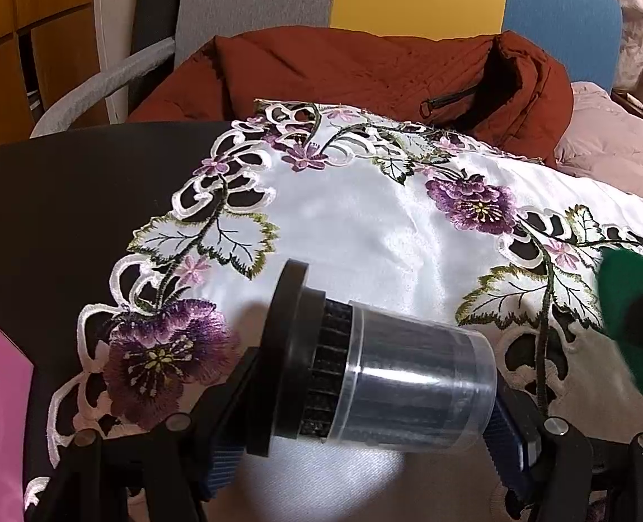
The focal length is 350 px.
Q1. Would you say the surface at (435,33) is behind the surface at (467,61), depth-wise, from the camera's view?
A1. Yes.

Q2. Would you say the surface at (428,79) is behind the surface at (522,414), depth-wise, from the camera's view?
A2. Yes.

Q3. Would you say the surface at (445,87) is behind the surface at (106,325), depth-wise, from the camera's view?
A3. Yes.

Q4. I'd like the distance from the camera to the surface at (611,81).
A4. Roughly 57.4 cm.

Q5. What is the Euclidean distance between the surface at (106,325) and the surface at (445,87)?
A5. Roughly 51.9 cm.

